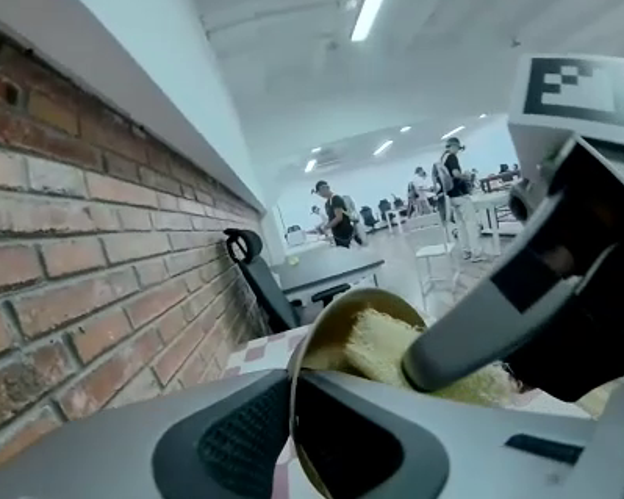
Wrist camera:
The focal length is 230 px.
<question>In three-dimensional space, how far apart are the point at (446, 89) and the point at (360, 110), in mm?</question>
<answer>About 1633 millimetres.</answer>
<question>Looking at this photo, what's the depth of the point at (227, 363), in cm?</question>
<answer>About 65.8 centimetres.</answer>
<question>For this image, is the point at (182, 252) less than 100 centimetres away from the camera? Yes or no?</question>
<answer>yes</answer>
